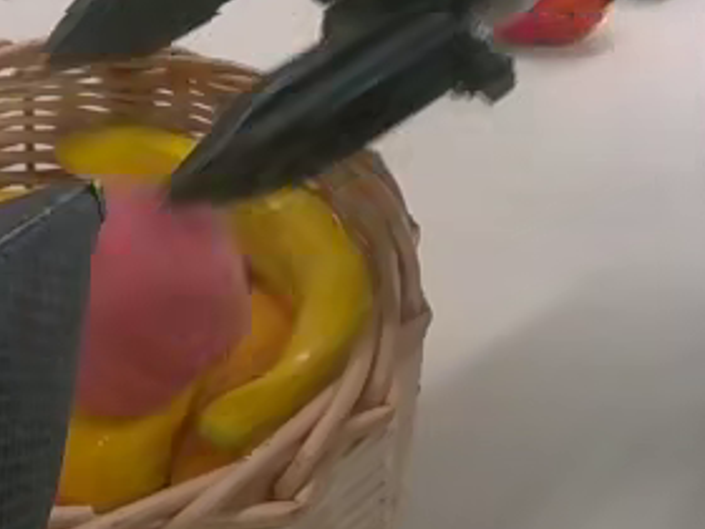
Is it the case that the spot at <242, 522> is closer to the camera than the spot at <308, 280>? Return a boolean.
True

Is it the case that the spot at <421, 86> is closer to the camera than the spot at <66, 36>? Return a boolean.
True

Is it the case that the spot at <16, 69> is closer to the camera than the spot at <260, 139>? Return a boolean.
False

